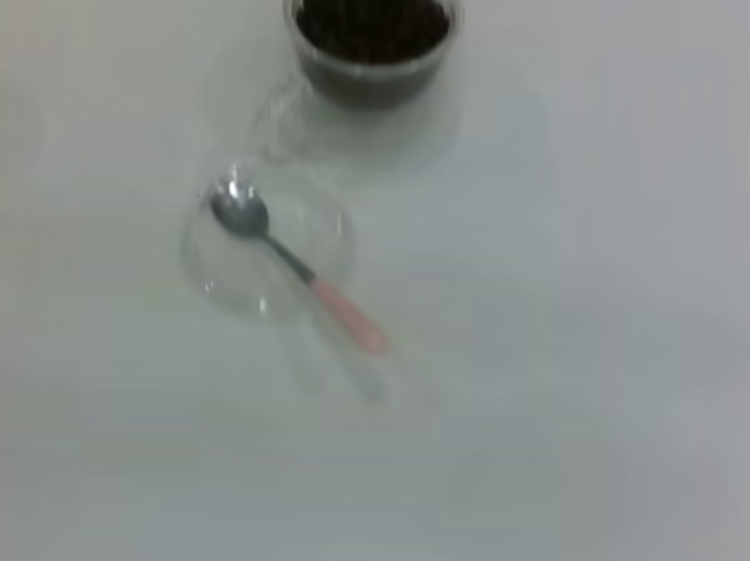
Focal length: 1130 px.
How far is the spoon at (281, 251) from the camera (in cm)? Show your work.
Real size ≈ 12.3 cm
Endpoints: (215, 185), (381, 351)
Size in pixels = √((381 − 215)² + (351 − 185)²) = 235 px
Depth = focal length × real size ÷ size in pixels = 1130 × 12.3 ÷ 235 = 59.1 cm
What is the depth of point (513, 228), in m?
0.578
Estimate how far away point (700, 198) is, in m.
0.590
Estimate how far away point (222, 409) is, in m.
0.528
